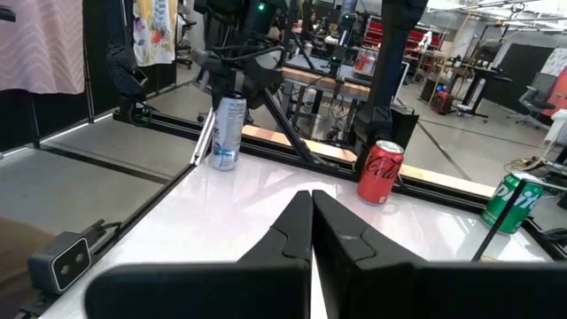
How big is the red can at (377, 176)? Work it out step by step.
True span ≈ 13.3 cm
Edge pixels: (368, 202), (391, 142)
Apparent span = √((391 − 368)² + (202 − 142)²) = 64 px
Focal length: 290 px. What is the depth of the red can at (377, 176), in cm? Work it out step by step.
Depth = focal length × true span / apparent span = 290 × 13.3 / 64 = 60.3 cm
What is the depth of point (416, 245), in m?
0.51
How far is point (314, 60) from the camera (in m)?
2.18
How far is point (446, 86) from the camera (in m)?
5.08
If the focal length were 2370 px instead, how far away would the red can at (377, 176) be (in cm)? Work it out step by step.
Depth = focal length × true span / apparent span = 2370 × 13.3 / 64 = 492.5 cm
